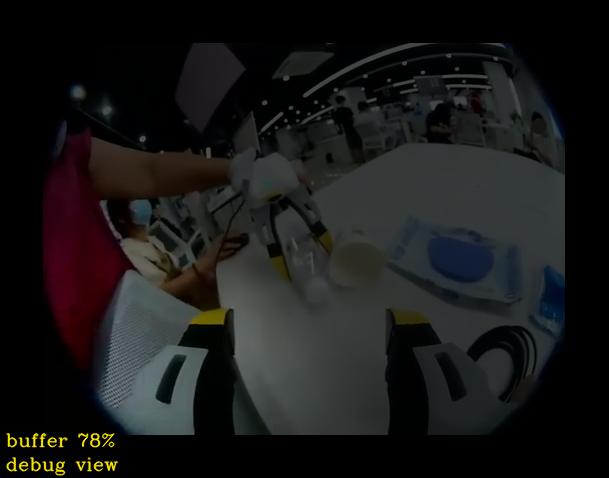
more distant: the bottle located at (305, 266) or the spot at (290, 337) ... the bottle located at (305, 266)
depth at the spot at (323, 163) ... 4.80 m
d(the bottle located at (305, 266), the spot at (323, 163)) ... 5.07 m
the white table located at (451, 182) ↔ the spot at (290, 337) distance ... 0.51 m
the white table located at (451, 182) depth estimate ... 0.33 m
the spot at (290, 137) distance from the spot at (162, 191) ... 5.08 m
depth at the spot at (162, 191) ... 0.24 m
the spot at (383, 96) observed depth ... 2.28 m
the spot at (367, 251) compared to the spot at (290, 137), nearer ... the spot at (367, 251)
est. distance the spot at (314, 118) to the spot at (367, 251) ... 5.27 m
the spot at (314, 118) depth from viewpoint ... 4.21 m
